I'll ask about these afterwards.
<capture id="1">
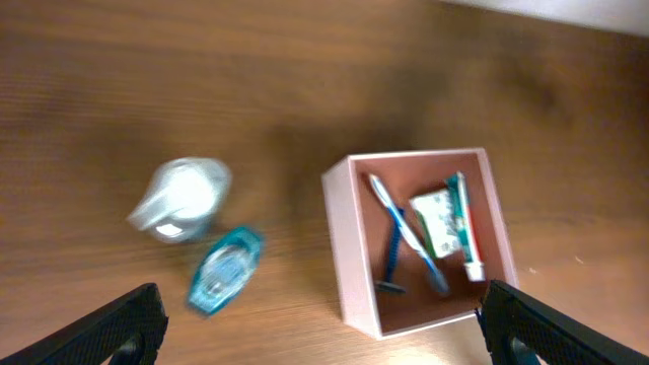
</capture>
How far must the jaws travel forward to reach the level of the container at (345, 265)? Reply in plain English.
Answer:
Counting only the direction the gripper points, the container at (345, 265) is ahead of the jaw tips by 23.8 cm.
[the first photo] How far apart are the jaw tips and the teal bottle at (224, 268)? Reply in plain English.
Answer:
The teal bottle at (224, 268) is located 14.1 cm from the end effector's fingertips.
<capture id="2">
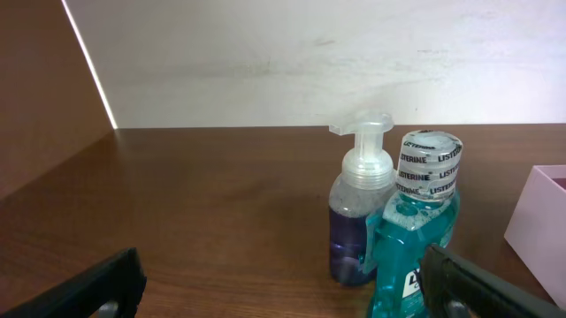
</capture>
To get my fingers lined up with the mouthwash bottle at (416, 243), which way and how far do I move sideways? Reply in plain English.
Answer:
Measured left/right from the fingertips, the mouthwash bottle at (416, 243) sits 7.6 cm right.
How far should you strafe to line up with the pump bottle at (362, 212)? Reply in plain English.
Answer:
Centering the tool tip on the pump bottle at (362, 212) calls for a sideways translation of 6.3 cm right.
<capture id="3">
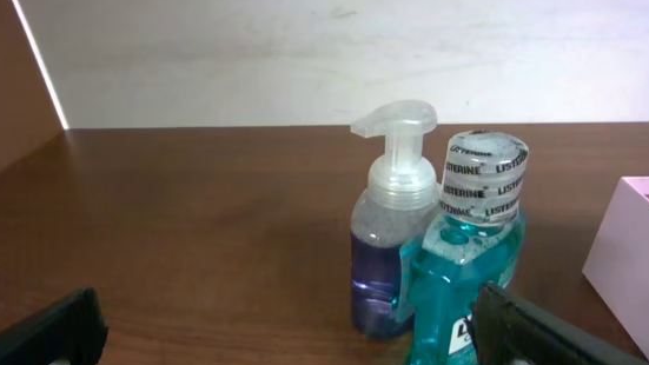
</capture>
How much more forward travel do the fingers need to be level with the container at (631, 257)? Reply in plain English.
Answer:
Looking down the gripper's axis, the fingertips are behind the container at (631, 257) by 13.9 cm.
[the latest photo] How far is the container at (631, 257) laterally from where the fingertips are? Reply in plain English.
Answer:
Relative to the jaws, the side-to-side position of the container at (631, 257) is 23.7 cm right.
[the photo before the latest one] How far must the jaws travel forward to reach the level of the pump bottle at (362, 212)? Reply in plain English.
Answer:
For the fingertips to be even with the pump bottle at (362, 212), the arm must advance 11.8 cm.
